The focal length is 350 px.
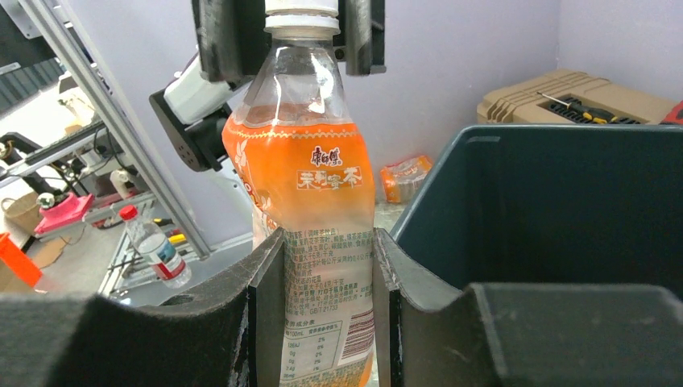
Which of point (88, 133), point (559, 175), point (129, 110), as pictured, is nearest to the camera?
point (559, 175)

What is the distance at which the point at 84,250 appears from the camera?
2.619 metres

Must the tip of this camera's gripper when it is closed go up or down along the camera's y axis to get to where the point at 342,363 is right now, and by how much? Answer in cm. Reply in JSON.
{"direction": "down", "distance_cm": 5.1}

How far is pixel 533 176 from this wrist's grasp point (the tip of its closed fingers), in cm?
34.7

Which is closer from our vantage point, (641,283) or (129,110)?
(641,283)

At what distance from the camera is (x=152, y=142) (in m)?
0.792

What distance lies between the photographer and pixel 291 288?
0.417ft

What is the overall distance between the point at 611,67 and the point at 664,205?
1.747 feet

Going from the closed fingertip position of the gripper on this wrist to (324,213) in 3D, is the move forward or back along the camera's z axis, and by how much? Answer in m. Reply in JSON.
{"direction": "back", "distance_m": 0.025}

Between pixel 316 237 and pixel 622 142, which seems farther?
pixel 622 142

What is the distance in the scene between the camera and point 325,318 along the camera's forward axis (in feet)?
0.435

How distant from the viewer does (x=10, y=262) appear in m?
2.332

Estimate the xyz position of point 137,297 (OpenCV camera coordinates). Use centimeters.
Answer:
(-51.2, 25.5, 84.2)

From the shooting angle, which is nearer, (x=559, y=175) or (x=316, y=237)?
(x=316, y=237)

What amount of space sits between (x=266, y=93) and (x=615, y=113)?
68.3cm

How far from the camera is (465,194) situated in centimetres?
42.8

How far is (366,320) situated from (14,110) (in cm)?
341.7

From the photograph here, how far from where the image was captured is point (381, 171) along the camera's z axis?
0.938m

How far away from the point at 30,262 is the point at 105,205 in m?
1.836

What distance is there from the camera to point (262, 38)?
20.2 centimetres

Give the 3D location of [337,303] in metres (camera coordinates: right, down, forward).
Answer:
(-0.004, 0.042, 0.132)

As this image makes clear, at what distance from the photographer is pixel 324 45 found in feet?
0.466

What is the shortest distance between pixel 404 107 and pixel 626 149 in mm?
558

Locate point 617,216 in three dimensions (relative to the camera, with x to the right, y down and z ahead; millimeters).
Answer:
(302, 27, 387)

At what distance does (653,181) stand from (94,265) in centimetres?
298.9

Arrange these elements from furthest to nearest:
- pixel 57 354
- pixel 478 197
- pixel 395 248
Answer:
1. pixel 478 197
2. pixel 395 248
3. pixel 57 354

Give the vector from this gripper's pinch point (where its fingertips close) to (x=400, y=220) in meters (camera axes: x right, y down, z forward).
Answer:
(0.054, 0.007, 0.168)
